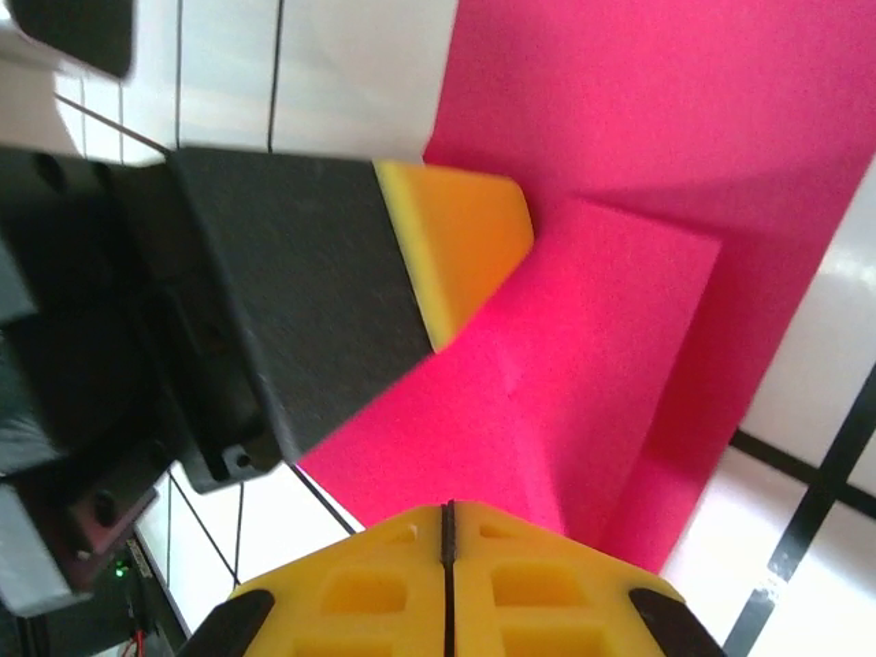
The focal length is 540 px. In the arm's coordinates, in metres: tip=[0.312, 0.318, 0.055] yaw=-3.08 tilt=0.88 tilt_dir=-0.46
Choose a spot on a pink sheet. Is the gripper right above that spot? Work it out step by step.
Pink sheet: at (719, 117)
Going straight down, the gripper lands at: (582, 474)
Error right in the image ≈ 0.028 m
Error up in the image ≈ 0.070 m
Image right, in the arm's axes = (cos(yaw), sin(yaw)) = (cos(-3.08), sin(-3.08)) = (-0.998, -0.062)
Image up, in the arm's axes = (-sin(yaw), cos(yaw)) = (0.062, -0.998)
Move = error right × image right + error up × image up = 0.028 × (-0.998, -0.062) + 0.070 × (0.062, -0.998) = (-0.024, -0.072) m
Target = tip + move = (0.312, 0.318) + (-0.024, -0.072) = (0.288, 0.246) m
Distance to move = √((-0.024)² + (-0.072)²) = 0.076 m
Lined up (within 0.02 m)? 0.076 ≥ 0.02, so no
